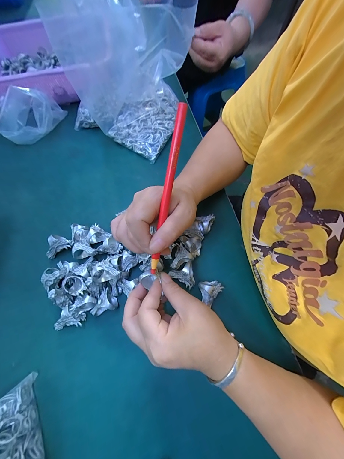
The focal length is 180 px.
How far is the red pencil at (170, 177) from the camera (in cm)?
18.4
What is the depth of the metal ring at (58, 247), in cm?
29.2
